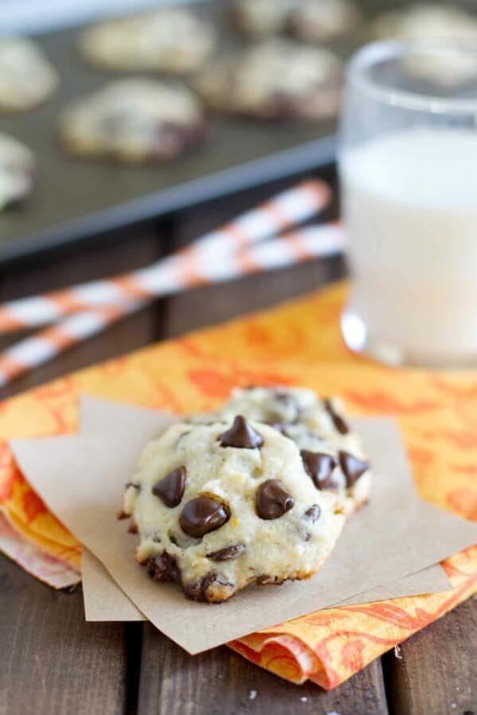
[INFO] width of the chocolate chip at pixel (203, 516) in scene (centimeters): 1.2
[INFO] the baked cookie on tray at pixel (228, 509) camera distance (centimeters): 40.5
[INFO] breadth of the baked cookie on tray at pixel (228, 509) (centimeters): 5.5
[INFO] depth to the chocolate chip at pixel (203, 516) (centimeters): 40.1
